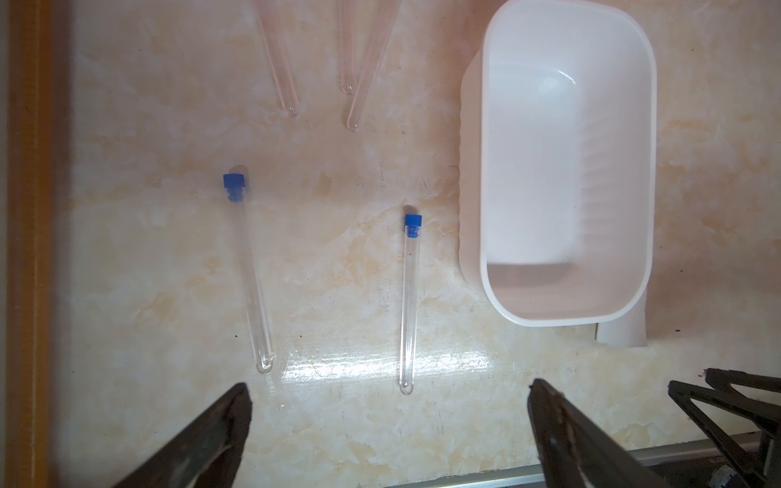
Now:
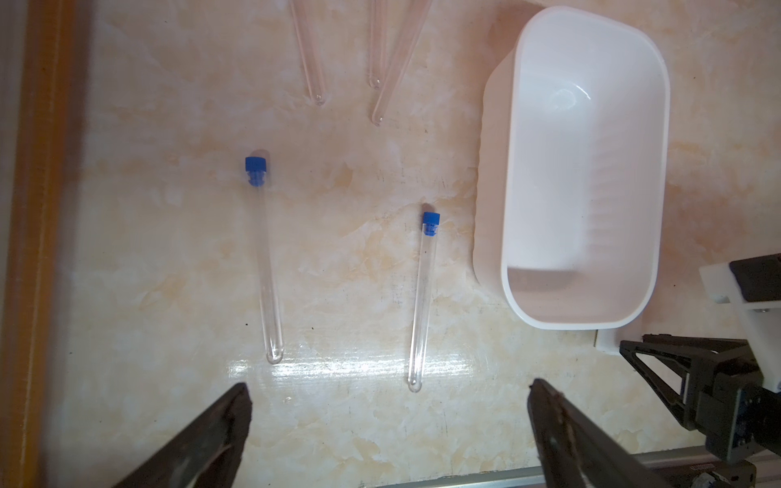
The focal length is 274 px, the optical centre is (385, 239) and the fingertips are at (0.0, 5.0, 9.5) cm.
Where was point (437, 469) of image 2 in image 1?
[435, 470]
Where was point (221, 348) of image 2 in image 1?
[212, 360]
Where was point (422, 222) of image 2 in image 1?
[404, 224]
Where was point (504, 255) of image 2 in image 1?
[483, 255]
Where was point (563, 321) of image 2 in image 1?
[554, 317]
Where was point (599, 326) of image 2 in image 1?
[594, 320]
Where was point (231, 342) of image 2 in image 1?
[222, 354]
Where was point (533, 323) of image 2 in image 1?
[520, 322]
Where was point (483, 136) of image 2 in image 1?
[462, 132]
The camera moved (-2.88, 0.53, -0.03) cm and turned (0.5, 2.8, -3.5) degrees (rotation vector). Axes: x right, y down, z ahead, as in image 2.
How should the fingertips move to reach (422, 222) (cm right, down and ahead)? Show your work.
Match in image 1: (404, 224)
Lens distortion: small
With the camera's turn undone = (404, 224) rotated by (-0.5, -2.8, 3.5) degrees = (391, 227)
Parallax in x = 391 − 422 = -31 px
Pixels from centre = 391 − 385 = 6 px
Depth = (focal length × move right − pixels from centre × move ahead) ÷ parallax = (274 × (-2.88) − 6 × (-0.03)) ÷ (-31) = (-789.12 − (-0.18)) ÷ (-31) = -788.94 ÷ (-31) = 25.4 cm
Right of the camera = (x − centre x) × depth ÷ focal length = (422 − 385) × 25.4 ÷ 274 = 3.4 cm
Down from the camera = (y − centre y) × depth ÷ focal length = (222 − 239) × 25.4 ÷ 274 = -1.6 cm
Offset = (right, down, depth) − fingertips = (3.4, -1.6, 25.4) − (0.0, 5.0, 9.5) = (3.4, -6.6, 15.9) cm
Would closing now pinch that exact spot? no
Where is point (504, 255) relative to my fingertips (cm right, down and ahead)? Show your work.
Match in image 1: (483, 255)
Lens distortion: small
With the camera's turn undone = (483, 255) rotated by (-0.5, -2.8, 3.5) degrees = (467, 263)
Parallax in x = 467 − 504 = -37 px
Pixels from centre = 467 − 385 = 82 px
Depth = (focal length × move right − pixels from centre × move ahead) ÷ parallax = (274 × (-2.88) − 82 × (-0.03)) ÷ (-37) = (-789.12 − (-2.46)) ÷ (-37) = -786.66 ÷ (-37) = 21.3 cm
Right of the camera = (x − centre x) × depth ÷ focal length = (504 − 385) × 21.3 ÷ 274 = 9.3 cm
Down from the camera = (y − centre y) × depth ÷ focal length = (255 − 239) × 21.3 ÷ 274 = 1.2 cm
Offset = (right, down, depth) − fingertips = (9.3, 1.2, 21.3) − (0.0, 5.0, 9.5) = (9.3, -3.8, 11.8) cm
Would closing now pinch that exact spot? no
